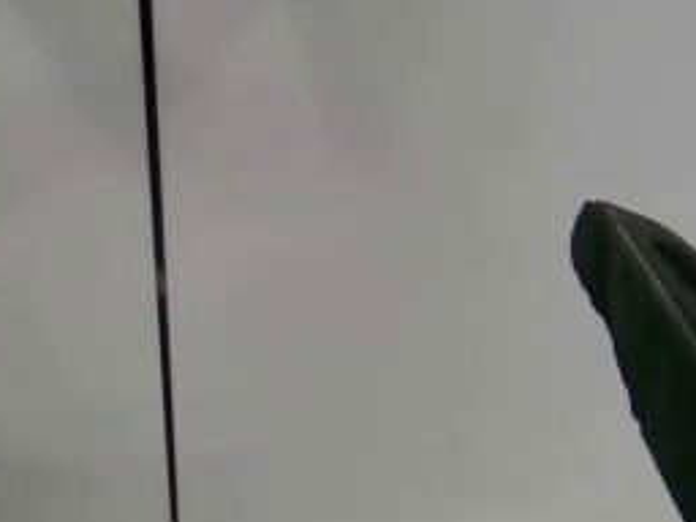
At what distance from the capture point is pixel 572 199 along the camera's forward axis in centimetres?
33.1

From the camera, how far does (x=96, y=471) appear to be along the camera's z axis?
453 millimetres

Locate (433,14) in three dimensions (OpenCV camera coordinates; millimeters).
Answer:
(23, -70, 261)

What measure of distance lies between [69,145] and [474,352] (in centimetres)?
20.1

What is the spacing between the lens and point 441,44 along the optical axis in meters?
0.270

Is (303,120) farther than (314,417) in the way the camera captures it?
No

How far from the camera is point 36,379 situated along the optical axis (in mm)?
380

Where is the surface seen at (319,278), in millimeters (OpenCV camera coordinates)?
(-12, 7, 348)

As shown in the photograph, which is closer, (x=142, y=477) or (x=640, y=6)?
(x=640, y=6)

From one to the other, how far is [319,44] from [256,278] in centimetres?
11.0

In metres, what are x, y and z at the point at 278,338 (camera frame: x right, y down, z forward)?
(-0.030, 0.032, 0.376)

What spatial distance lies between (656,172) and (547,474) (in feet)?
0.723

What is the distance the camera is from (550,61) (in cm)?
28.0

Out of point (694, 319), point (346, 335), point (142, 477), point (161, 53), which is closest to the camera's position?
point (694, 319)

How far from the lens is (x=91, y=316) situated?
13.71 inches

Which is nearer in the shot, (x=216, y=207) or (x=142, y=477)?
(x=216, y=207)

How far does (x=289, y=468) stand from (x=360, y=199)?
0.671 ft

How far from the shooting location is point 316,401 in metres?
0.418

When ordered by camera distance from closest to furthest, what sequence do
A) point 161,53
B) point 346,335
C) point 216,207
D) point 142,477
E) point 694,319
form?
point 694,319 < point 161,53 < point 216,207 < point 346,335 < point 142,477

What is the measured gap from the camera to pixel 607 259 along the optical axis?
0.128 meters

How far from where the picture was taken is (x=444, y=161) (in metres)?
0.308

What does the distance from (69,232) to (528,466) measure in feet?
0.936

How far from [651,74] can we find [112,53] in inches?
6.40
